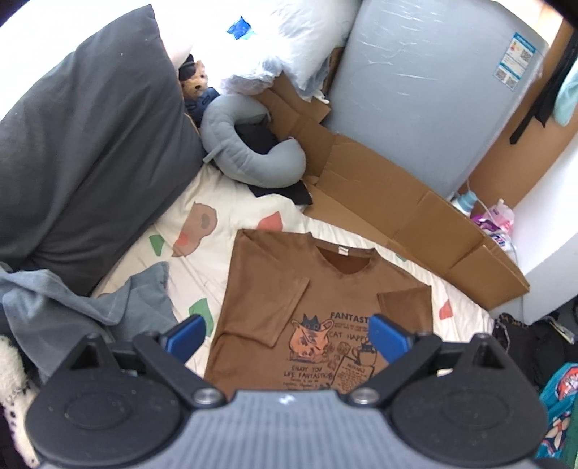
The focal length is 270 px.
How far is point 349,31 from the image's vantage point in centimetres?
45.4

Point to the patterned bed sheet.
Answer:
(224, 223)

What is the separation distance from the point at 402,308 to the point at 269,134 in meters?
0.570

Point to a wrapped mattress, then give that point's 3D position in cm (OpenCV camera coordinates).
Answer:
(433, 90), at (33.3, -36.4, 43.7)

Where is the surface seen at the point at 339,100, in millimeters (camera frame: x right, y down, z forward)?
(142, -395, 593)

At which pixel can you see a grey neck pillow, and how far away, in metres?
[253, 159], 0.577 metres

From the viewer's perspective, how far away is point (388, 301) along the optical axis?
598mm

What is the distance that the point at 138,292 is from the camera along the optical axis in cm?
46.0

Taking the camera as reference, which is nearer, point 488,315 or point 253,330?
point 253,330

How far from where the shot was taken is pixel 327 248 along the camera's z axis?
25.69 inches

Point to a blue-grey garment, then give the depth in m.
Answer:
[118,302], 0.402 m

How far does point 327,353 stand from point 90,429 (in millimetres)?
525

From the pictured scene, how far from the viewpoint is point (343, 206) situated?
31.20 inches

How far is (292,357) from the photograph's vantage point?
49.9 centimetres

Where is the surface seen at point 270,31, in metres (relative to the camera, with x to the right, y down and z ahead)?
(-0.032, -0.516, 0.453)

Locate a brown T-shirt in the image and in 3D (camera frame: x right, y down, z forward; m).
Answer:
(289, 281), at (0.012, 0.063, 0.580)

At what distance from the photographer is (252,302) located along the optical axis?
1.764 ft

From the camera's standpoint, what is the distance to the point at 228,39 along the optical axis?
55.3 cm

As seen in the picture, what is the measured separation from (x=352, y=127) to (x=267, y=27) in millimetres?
341

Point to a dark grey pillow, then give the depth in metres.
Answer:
(90, 143), 0.325 metres

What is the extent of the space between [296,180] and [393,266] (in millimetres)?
339

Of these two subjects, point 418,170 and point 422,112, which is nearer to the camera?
point 422,112

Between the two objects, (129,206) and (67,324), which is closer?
(67,324)
